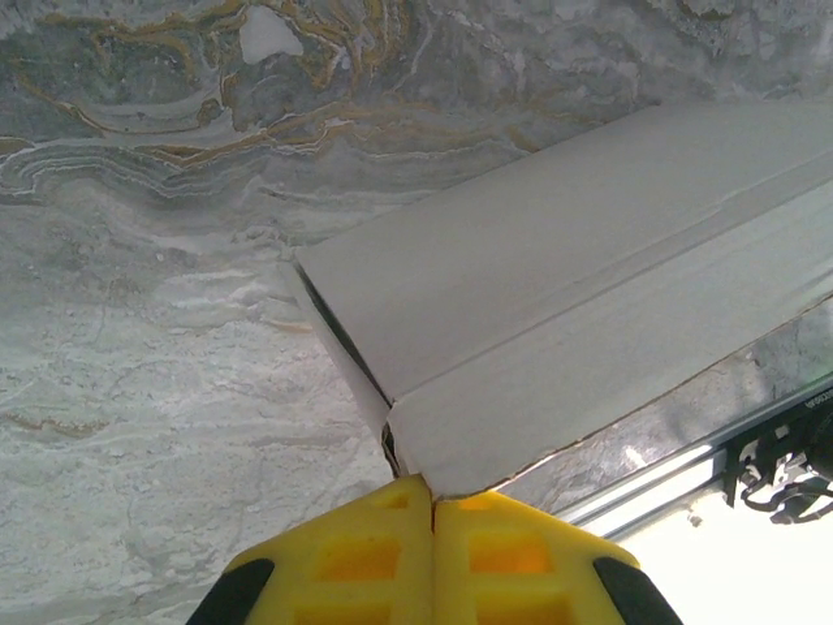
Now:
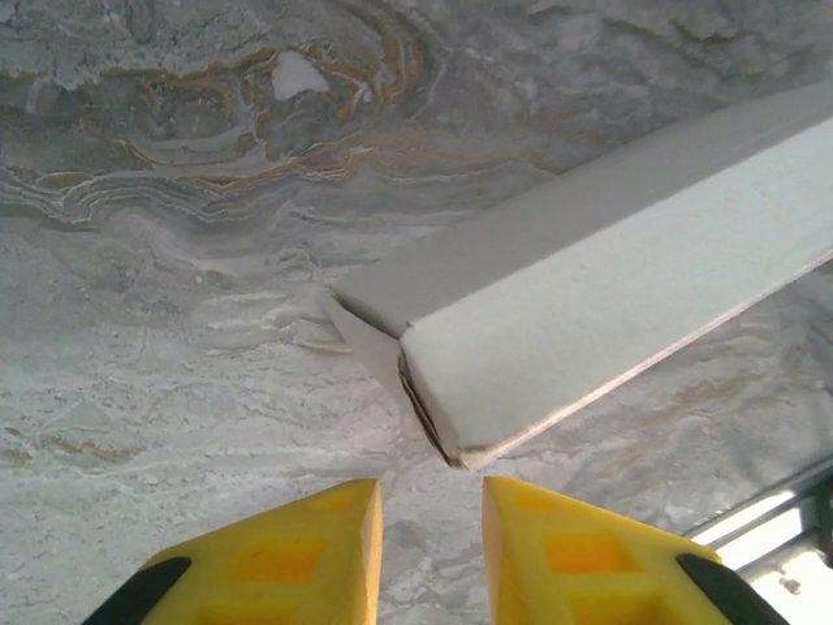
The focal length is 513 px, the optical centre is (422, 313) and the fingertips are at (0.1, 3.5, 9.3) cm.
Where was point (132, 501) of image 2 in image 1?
[97, 472]
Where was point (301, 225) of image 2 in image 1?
[270, 202]
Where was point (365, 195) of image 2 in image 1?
[338, 172]
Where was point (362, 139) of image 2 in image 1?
[338, 111]
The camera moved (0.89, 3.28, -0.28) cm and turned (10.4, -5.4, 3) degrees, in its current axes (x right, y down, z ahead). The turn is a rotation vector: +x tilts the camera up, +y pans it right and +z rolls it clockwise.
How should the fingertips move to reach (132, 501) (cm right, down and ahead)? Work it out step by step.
Match in image 1: (97, 472)
Lens distortion: small
Corrected for the turn = (97, 472) rotated by (-10.4, 5.4, -3) degrees = (150, 586)
Parallax in y = 586 - 501 = 85 px
Pixels from centre = 586 - 313 = 273 px
Depth = (focal length × move down - pixels from centre × move ahead) / parallax = (513 × 3.28 - 273 × (-0.28)) / 85 = (1682.64 - (-76.44)) / 85 = 1759.08 / 85 = 20.7 cm
Right of the camera ≈ -11.9 cm
Down from the camera ≈ 7.7 cm
Offset = (right, down, depth) - fingertips = (-11.9, 7.7, 20.7) - (0.1, 3.5, 9.3) = (-12.0, 4.2, 11.4) cm
Between the fingers? no
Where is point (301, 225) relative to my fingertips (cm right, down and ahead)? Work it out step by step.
Match in image 1: (270, 202)
Lens distortion: small
Corrected for the turn = (270, 202) rotated by (-10.4, 5.4, -3) degrees = (321, 305)
Parallax in y = 305 - 225 = 80 px
Pixels from centre = 305 - 313 = -8 px
Depth = (focal length × move down - pixels from centre × move ahead) / parallax = (513 × 3.28 - (-8) × (-0.28)) / 80 = (1682.64 - 2.24) / 80 = 1680.4 / 80 = 21.0 cm
Right of the camera = (x - centre x) × depth / focal length = (301 - 422) × 21.0 / 513 = -5.0 cm
Down from the camera = (y - centre y) × depth / focal length = (225 - 313) × 21.0 / 513 = -3.6 cm
Offset = (right, down, depth) - fingertips = (-5.0, -3.6, 21.0) - (0.1, 3.5, 9.3) = (-5.1, -7.1, 11.7) cm
Between the fingers? no
